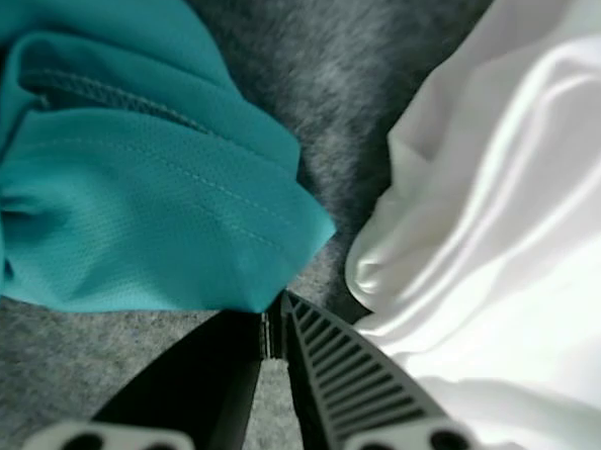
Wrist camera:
[INFO] camera depth of the teal shirt at (125,190): 4.4 inches.
[INFO] distance from camera to the surface at (131,320): 5.7 inches.
[INFO] the surface at (177,25) camera range: 4.2 inches.
